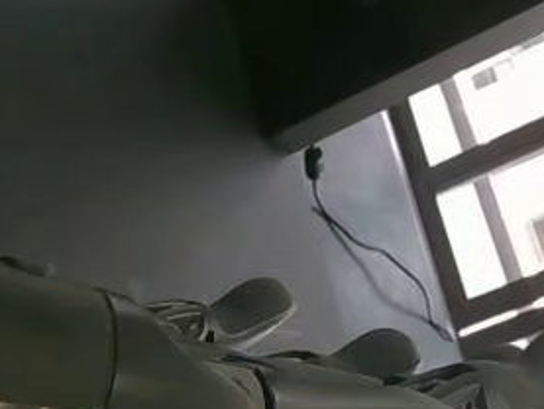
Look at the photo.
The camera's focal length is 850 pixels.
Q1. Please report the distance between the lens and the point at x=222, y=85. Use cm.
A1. 52.5 centimetres

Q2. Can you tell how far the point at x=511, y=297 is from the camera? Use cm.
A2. 326.6 centimetres

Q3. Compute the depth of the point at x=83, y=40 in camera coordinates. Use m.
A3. 0.408 metres

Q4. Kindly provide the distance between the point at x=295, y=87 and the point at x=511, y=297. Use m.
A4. 2.914 metres

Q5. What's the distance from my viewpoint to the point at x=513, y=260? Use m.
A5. 3.324 metres

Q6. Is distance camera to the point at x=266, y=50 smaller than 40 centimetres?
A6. No

